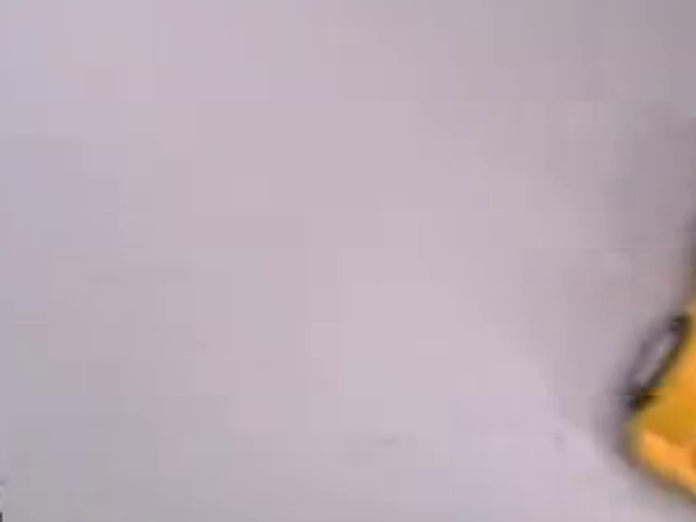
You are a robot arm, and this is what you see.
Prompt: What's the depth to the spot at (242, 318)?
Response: Approximately 23.5 cm

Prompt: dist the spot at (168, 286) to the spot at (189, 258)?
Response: Approximately 0.9 cm

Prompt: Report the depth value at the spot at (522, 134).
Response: Approximately 24.9 cm

